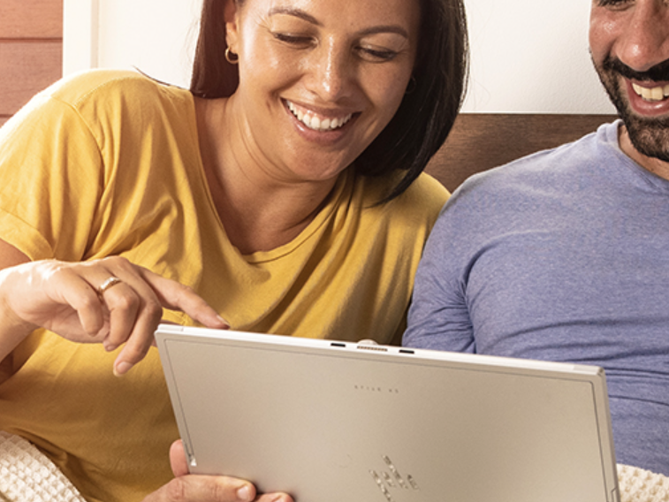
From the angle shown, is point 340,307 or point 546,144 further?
point 546,144

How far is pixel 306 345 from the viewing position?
0.97 m

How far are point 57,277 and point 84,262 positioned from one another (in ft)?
0.25

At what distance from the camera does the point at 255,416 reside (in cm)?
106

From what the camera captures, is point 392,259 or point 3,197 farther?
point 392,259

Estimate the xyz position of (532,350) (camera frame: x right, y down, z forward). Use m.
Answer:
(0.18, 0.09, 1.49)

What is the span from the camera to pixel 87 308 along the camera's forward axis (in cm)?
108

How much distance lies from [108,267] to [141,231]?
0.29 metres

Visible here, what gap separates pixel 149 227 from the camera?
1403 mm

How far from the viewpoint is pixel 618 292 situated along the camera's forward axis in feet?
4.80

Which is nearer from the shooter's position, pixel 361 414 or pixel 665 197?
pixel 361 414

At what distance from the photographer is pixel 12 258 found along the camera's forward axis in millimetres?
1302

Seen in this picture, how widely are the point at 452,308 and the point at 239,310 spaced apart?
23 cm

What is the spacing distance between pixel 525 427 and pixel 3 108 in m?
1.62

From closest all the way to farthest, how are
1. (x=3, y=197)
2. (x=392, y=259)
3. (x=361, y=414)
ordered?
(x=361, y=414), (x=3, y=197), (x=392, y=259)

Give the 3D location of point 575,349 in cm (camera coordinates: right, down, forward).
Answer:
(21, 9, 147)

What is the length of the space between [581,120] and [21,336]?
0.78 m

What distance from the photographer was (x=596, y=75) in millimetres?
1771

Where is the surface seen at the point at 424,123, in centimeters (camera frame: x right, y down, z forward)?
(8, -12, 150)

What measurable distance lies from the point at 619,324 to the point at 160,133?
17.4 inches

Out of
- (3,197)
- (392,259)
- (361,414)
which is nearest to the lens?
(361,414)

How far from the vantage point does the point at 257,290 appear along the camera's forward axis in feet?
4.70

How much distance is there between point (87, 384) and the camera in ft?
4.44
